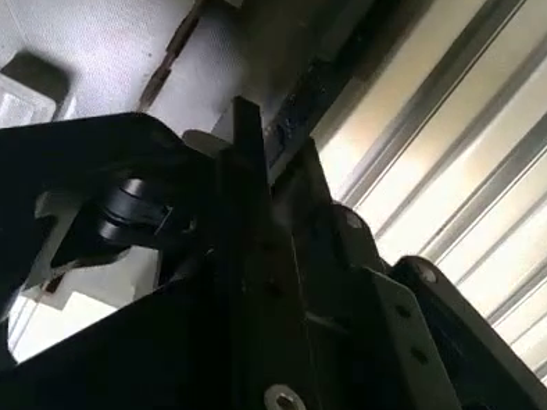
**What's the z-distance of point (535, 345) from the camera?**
22.9 centimeters

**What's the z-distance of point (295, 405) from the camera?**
6.7 centimeters

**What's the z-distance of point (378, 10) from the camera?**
12.3 centimeters

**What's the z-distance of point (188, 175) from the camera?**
11.1 centimeters

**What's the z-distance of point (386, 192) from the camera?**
18.5 centimeters

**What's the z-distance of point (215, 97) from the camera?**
15.8 centimeters

